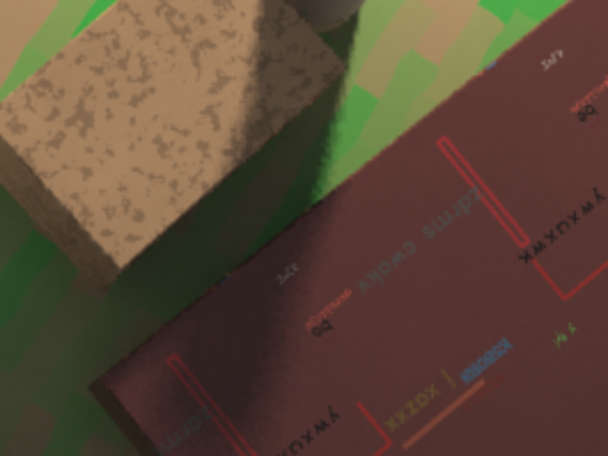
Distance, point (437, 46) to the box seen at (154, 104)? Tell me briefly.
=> Approximately 144 millimetres.
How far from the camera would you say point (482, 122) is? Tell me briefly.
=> Roughly 857 millimetres.
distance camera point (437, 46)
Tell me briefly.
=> Roughly 917 millimetres from the viewpoint.
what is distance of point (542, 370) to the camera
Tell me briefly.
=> Close to 851 millimetres.
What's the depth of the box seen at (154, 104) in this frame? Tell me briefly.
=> About 813 millimetres.
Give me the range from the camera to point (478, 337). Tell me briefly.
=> Point (478, 337) sits about 849 millimetres away.
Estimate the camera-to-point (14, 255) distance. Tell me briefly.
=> Approximately 884 millimetres.
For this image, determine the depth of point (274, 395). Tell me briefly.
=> Depth: 835 millimetres.
